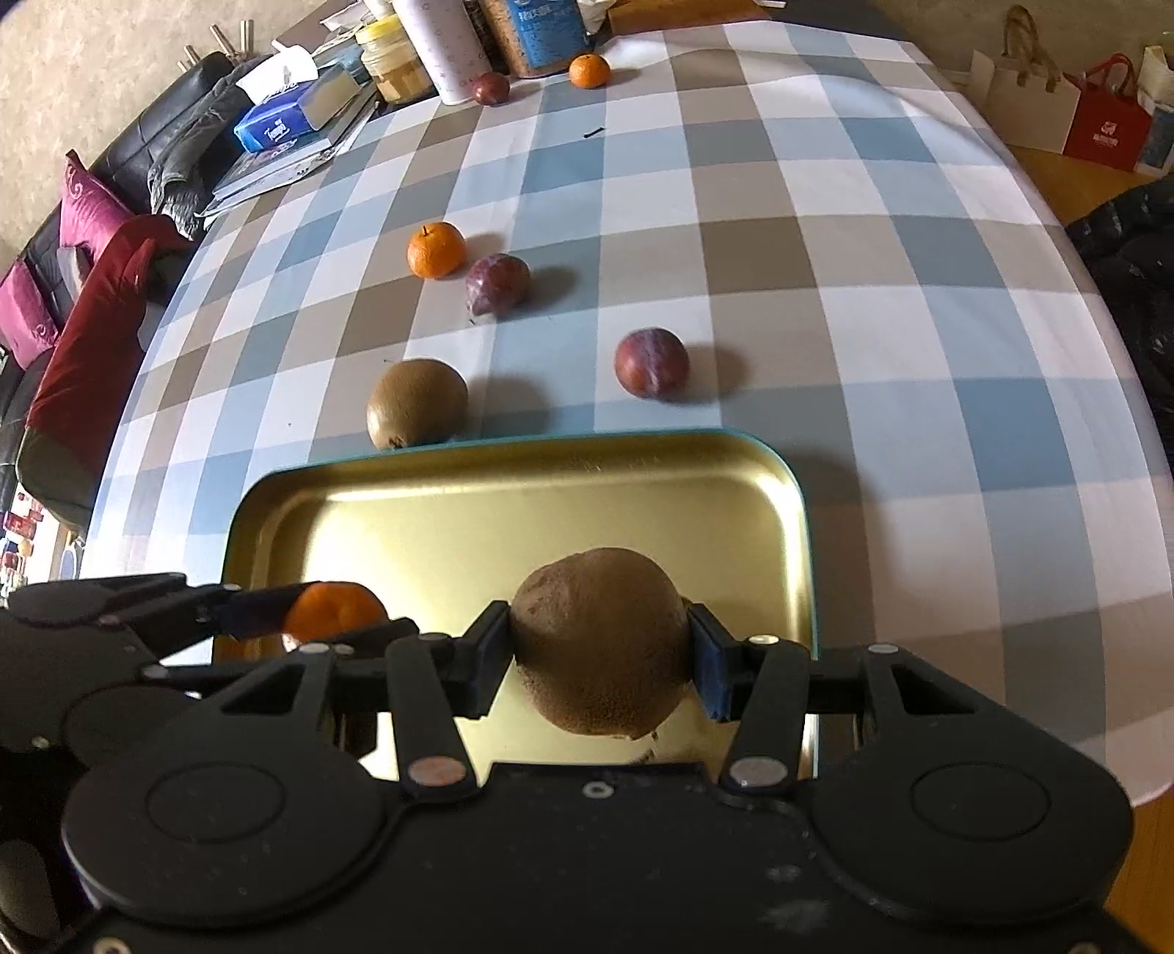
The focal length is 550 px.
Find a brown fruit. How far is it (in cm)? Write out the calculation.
Location: (596, 621)
Opposite edges: (516, 661), (688, 630)
Size in the image = √((688 − 516)² + (661 − 630)²) = 175 px
Real size ≈ 4.1 cm
Depth = focal length × real size / size in the image = 550 × 4.1 / 175 = 12.9 cm
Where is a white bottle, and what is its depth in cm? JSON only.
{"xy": [442, 34], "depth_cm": 38.8}
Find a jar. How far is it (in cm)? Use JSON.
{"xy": [540, 34], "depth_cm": 39.9}
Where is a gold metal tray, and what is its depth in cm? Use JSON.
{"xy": [446, 528], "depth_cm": 27.3}
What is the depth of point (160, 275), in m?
0.529
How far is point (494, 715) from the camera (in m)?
0.233
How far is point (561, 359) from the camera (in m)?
0.299
